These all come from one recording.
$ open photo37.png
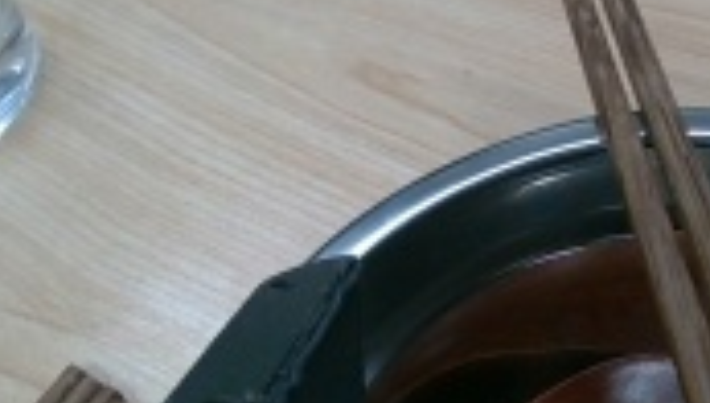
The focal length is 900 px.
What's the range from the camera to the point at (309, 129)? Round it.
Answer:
about 0.23 meters
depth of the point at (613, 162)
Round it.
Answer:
about 0.13 meters
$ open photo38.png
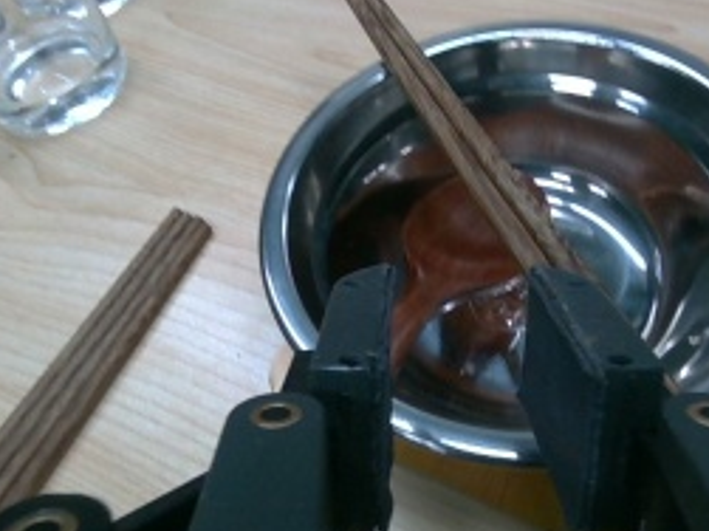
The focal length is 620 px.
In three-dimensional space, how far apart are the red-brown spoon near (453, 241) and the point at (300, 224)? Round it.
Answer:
about 0.04 meters
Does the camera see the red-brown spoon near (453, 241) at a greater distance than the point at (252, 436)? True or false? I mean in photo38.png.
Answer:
true
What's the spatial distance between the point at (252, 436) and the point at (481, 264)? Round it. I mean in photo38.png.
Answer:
about 0.11 meters
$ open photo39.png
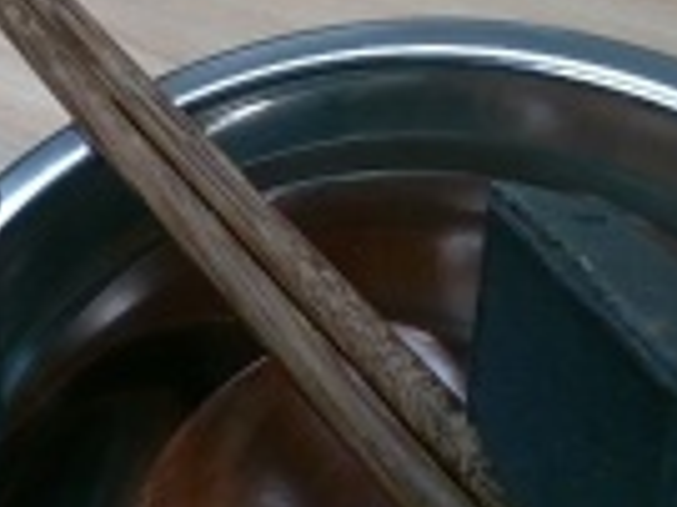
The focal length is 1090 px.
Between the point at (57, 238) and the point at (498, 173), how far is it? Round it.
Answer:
about 0.06 meters
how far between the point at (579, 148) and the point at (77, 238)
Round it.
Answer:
about 0.06 meters
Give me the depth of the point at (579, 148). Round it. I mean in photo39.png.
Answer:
about 0.14 meters
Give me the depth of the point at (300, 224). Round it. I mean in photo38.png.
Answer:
about 0.17 meters
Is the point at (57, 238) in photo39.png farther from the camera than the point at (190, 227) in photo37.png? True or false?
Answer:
false
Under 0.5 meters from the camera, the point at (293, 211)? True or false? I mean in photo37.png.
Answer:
true
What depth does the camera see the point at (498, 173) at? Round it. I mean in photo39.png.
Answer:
about 0.15 meters
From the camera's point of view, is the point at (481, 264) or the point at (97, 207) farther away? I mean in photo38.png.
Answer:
the point at (97, 207)
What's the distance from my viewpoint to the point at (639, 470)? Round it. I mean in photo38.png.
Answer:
about 0.07 meters
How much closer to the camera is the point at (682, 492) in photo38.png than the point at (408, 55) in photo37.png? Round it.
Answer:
0.17 meters
